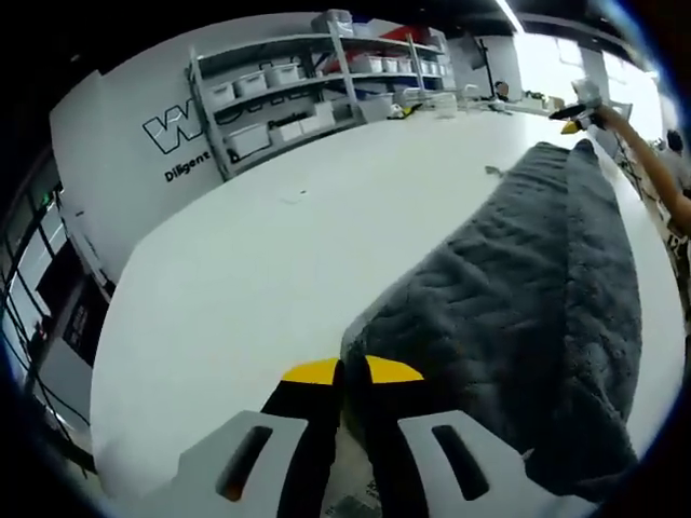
### Estimate the distance from the camera to the white table at <270, 259>.
Options: 5.0cm | 23.7cm | 51.7cm | 10.9cm
23.7cm

### Estimate the distance from the camera to the long grey quilted towel at <540, 314>.
Options: 22.5cm | 10.5cm
10.5cm

### Estimate the distance from the camera to the point at <528, 218>.
Options: 30.4cm | 17.8cm
17.8cm

### Estimate the distance from the camera to the point at <199, 278>.
Options: 4.6cm | 8.0cm | 14.1cm | 24.7cm
24.7cm

